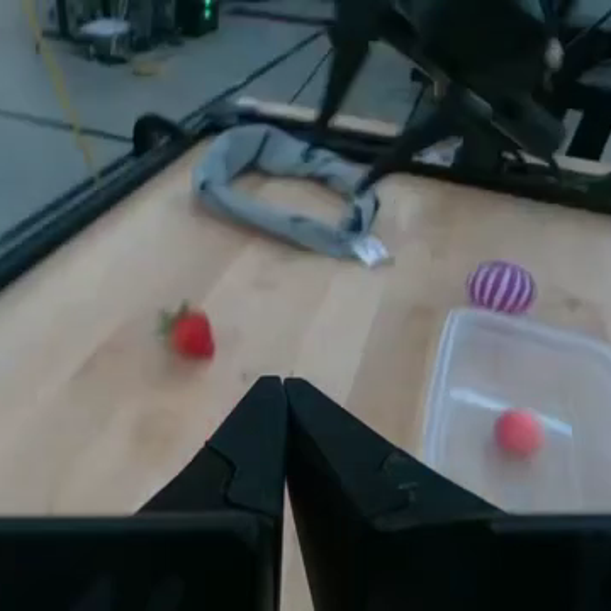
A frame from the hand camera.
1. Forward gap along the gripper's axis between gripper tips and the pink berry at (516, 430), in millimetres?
205
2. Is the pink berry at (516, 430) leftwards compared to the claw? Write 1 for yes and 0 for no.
0
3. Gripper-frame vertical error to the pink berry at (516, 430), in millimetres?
down 135
